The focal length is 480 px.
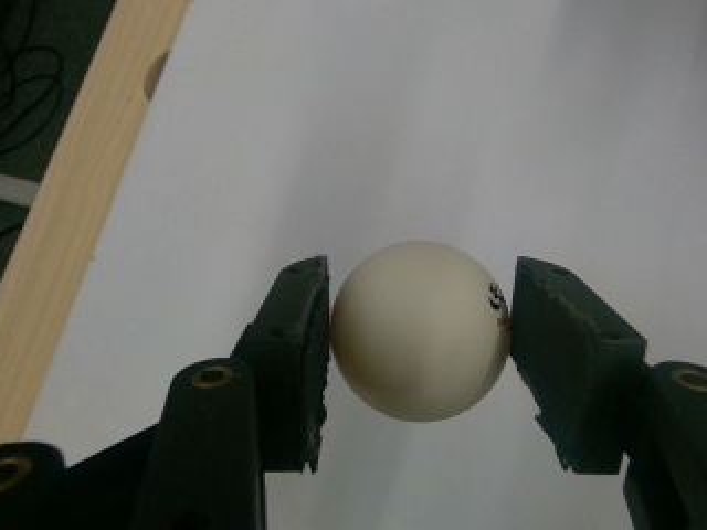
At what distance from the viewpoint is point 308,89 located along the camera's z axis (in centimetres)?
32.2

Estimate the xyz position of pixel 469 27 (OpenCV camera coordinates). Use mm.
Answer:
(73, -148, 295)

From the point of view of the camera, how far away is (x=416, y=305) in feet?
0.273

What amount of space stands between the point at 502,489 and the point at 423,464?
0.132 feet

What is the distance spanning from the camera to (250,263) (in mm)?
302

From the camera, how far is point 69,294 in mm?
357

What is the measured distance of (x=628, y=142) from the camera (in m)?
0.248

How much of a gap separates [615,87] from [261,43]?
235 millimetres

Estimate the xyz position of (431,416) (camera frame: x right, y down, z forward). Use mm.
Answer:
(15, 28, 88)

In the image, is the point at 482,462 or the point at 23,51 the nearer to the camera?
the point at 482,462

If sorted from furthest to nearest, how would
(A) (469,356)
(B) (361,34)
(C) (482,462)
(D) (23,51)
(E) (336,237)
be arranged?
(D) (23,51)
(B) (361,34)
(E) (336,237)
(C) (482,462)
(A) (469,356)

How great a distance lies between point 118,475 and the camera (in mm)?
62

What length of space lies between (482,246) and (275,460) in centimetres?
20.6

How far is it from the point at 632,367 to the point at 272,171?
0.274 meters

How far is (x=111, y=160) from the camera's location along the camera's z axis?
0.372 m

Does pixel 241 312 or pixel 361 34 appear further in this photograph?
pixel 361 34

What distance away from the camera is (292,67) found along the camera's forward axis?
331 millimetres

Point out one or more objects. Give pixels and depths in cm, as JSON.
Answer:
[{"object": "white ball", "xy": [420, 330], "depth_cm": 8.2}]
